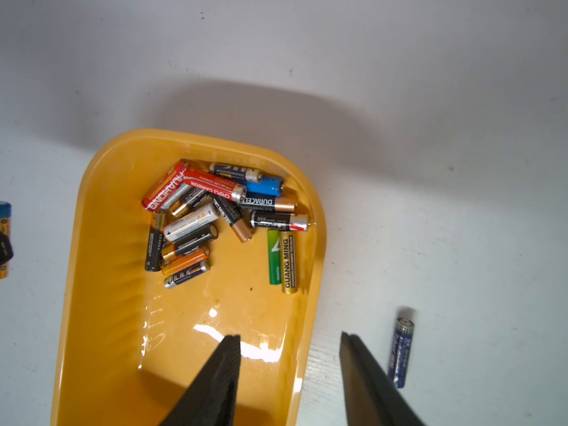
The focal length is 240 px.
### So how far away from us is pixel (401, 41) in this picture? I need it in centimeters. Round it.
19

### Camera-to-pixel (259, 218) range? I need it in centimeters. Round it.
19

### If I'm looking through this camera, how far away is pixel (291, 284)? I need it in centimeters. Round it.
19

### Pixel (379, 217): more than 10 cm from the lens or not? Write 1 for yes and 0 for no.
1

